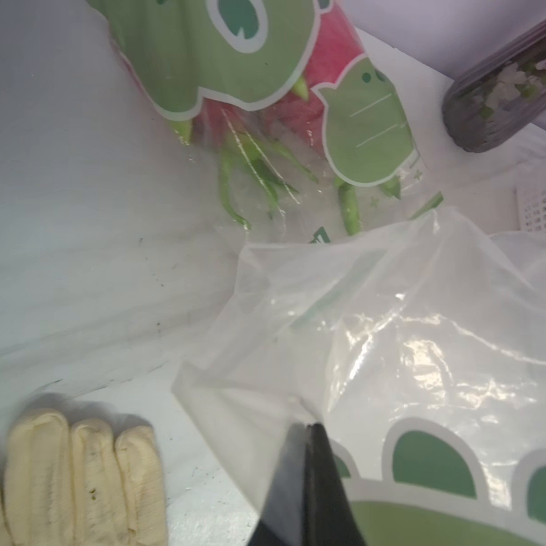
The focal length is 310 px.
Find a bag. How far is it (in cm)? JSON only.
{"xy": [266, 86], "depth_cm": 22.3}
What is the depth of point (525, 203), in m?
0.44
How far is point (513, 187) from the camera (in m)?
0.46
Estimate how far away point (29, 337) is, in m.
0.23
